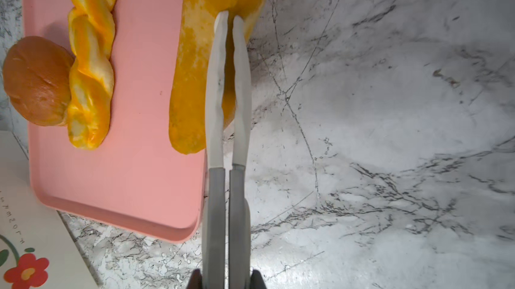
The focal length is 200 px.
Roughly how far is the yellow-orange fake bread at (91, 20) from the round bun at (38, 62) in the actual scene? No need to be exact. Approximately 74 millimetres
Could you tell me the width of the round bun? No need to be exact. Approximately 72 millimetres
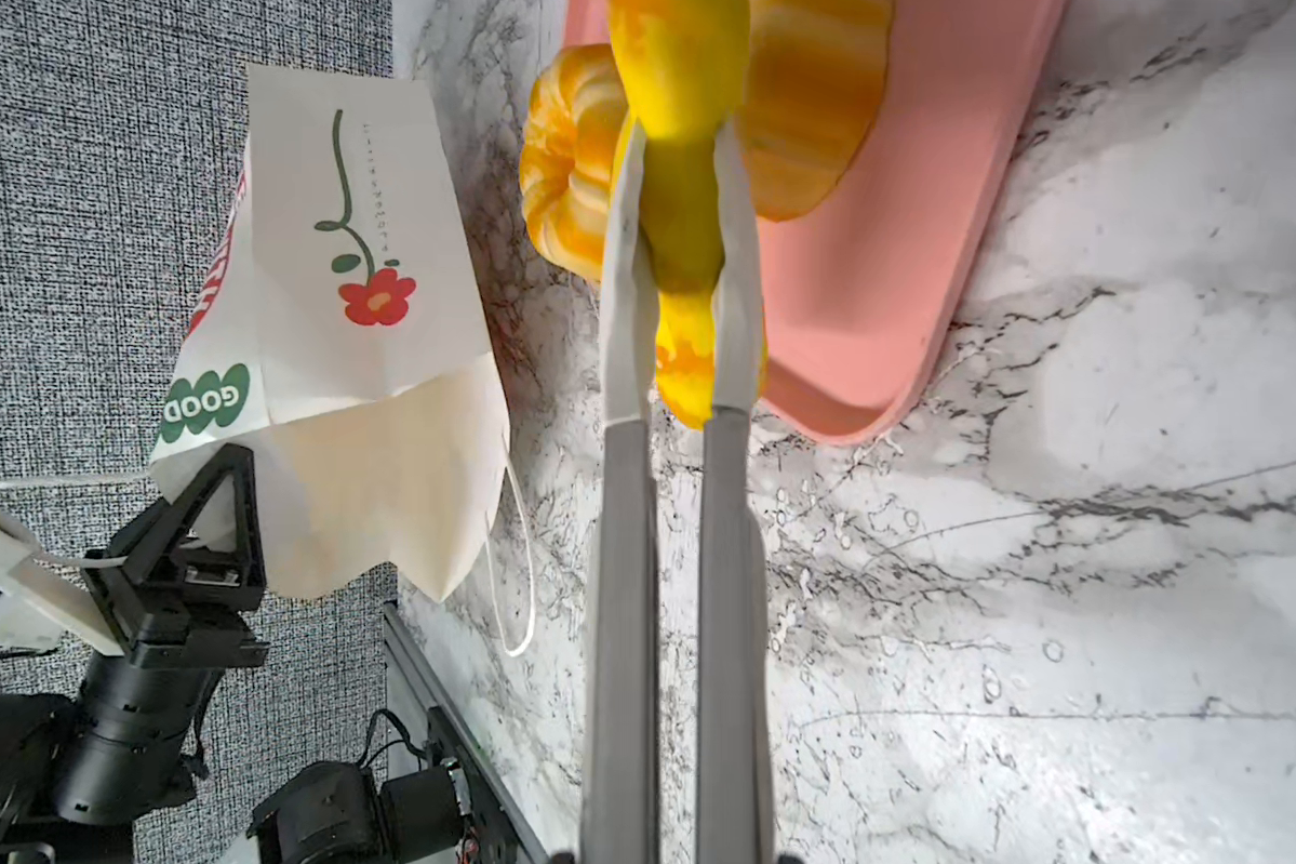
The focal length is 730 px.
Roughly how far is the paper bag at (338, 356) from the pink tray at (864, 270) in the actual scene? No need to be exact. Approximately 258 millimetres
